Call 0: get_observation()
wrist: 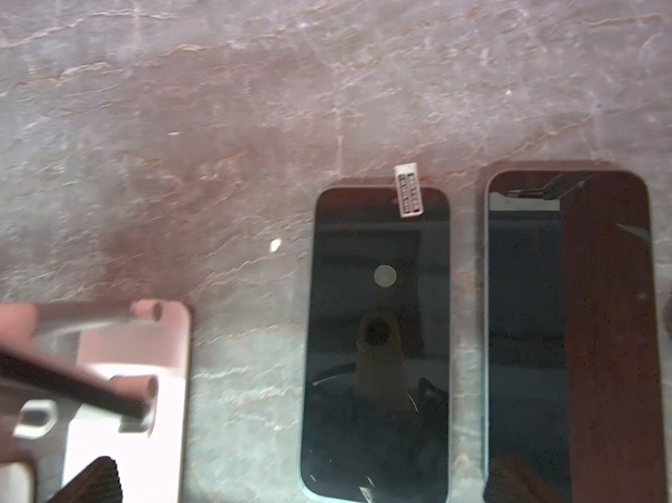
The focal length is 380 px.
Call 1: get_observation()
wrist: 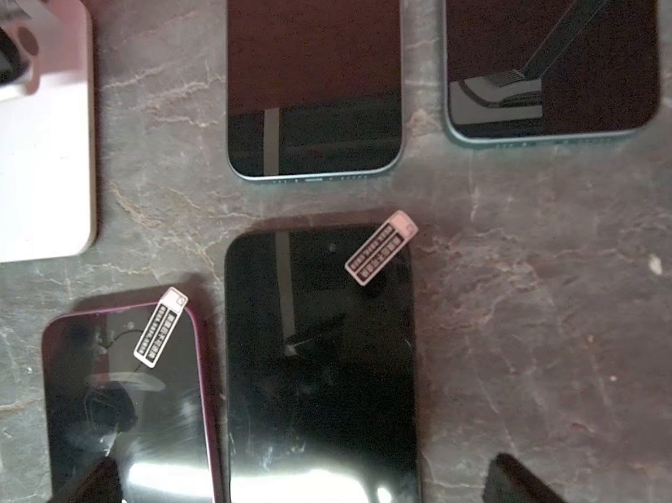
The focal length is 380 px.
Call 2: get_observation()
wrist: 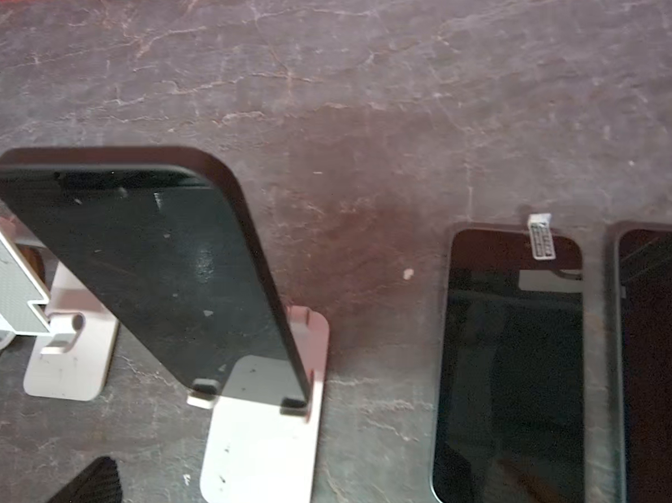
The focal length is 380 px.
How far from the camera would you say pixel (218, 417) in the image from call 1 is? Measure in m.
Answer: ~0.148 m.
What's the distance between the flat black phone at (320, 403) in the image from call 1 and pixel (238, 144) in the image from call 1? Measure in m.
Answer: ~0.100 m.
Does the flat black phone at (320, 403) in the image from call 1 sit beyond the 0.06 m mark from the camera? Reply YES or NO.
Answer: YES.
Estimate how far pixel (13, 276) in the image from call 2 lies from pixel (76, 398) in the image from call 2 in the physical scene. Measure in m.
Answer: ~0.095 m.
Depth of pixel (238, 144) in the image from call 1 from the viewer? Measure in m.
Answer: ~0.153 m.
